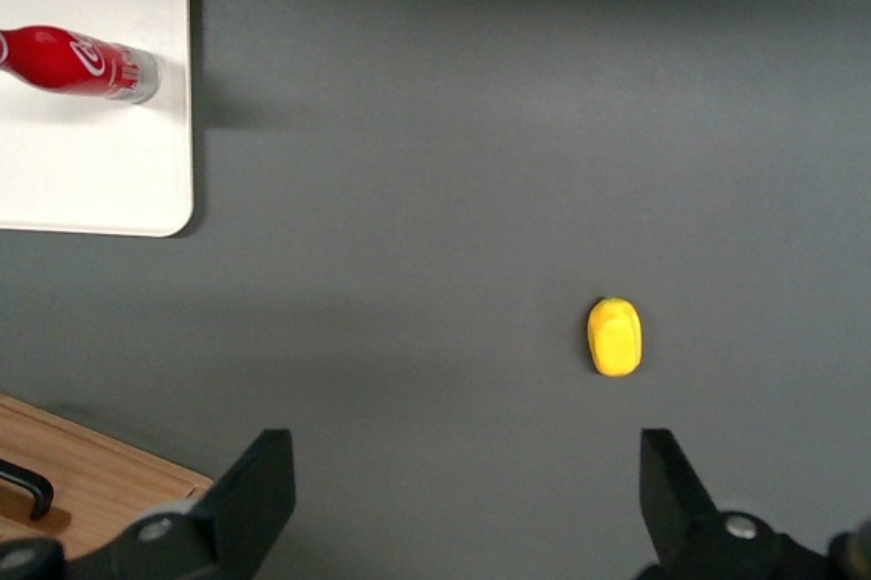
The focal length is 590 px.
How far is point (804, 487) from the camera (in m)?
0.64
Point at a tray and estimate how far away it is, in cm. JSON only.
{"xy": [89, 164], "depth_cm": 57.6}
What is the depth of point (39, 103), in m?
0.57
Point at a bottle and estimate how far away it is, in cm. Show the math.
Pixel: (55, 60)
Edges: (70, 94), (85, 35)
Apparent size = √((85 - 70)² + (94 - 35)²) = 61 px
Physical size ≈ 5.0 cm
Depth = focal length × physical size / apparent size = 590 × 5.0 / 61 = 48.4 cm
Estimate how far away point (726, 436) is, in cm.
62.8
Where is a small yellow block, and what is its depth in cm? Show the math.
Pixel: (614, 320)
Edges: (614, 299), (614, 375)
Apparent size = 375 - 299 = 76 px
Physical size ≈ 7.5 cm
Depth = focal length × physical size / apparent size = 590 × 7.5 / 76 = 58.2 cm
